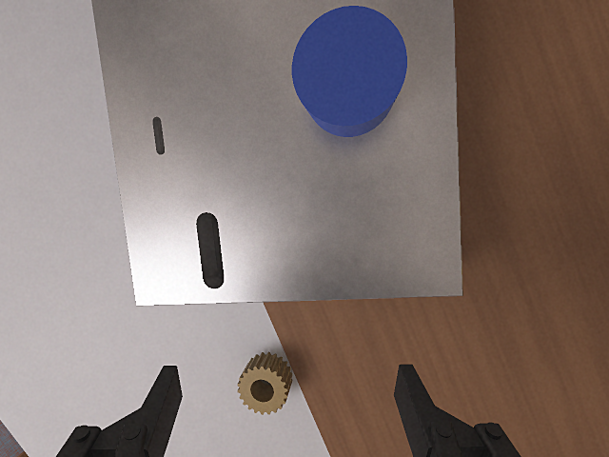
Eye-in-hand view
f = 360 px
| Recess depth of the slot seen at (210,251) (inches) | 0.7 inches |
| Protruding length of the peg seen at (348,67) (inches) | 1.4 inches |
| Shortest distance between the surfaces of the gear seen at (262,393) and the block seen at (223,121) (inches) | 1.7 inches |
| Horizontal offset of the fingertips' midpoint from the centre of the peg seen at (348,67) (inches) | 4.5 inches |
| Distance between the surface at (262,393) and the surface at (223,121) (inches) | 6.0 inches |
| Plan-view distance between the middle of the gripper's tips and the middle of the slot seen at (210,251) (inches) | 2.4 inches |
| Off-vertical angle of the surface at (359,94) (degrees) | 90 degrees |
